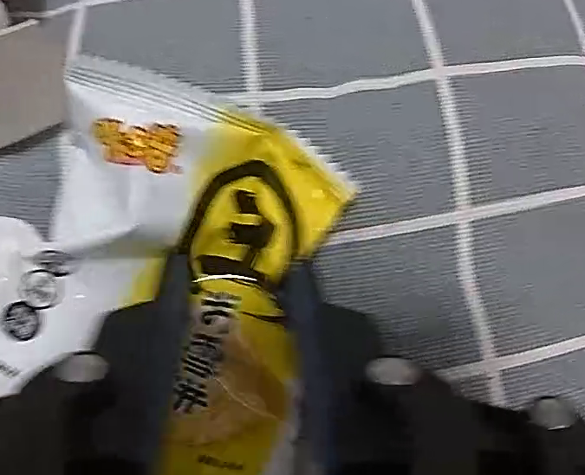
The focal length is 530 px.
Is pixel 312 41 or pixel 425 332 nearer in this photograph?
pixel 425 332

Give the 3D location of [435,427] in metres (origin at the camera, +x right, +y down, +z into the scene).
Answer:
(0.020, 0.027, 0.071)

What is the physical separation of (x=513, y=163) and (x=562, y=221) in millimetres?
19

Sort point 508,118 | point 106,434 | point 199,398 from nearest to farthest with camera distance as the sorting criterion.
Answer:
point 106,434
point 199,398
point 508,118

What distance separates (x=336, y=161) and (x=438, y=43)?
0.046m

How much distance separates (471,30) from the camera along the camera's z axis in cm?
13.5

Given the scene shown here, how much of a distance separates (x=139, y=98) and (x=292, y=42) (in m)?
0.046

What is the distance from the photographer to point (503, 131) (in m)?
0.126

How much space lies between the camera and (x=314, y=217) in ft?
0.378

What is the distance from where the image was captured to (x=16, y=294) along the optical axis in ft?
0.368

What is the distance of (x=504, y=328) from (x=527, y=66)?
71mm

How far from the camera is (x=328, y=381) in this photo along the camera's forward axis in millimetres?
82

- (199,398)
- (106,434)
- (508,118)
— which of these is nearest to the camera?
(106,434)

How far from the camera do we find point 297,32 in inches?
5.31

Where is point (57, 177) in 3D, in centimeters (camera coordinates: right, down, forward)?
(-5.8, -1.3, 12.2)

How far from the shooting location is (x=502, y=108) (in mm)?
128

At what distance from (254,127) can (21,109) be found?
0.056 m

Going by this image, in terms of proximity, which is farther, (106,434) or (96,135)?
(96,135)

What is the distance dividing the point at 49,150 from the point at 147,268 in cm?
4.2

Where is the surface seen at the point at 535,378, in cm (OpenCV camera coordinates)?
(5.4, 3.3, 10.8)

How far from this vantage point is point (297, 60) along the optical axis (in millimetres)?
132

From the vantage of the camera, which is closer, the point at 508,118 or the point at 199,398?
the point at 199,398

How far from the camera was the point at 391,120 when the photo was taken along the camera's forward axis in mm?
127
